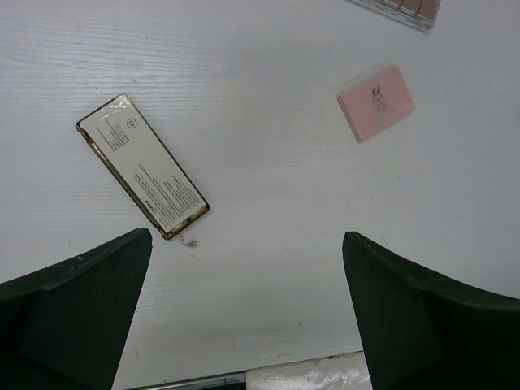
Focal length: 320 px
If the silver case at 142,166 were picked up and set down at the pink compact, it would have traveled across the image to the right.
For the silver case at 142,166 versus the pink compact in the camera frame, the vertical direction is down.
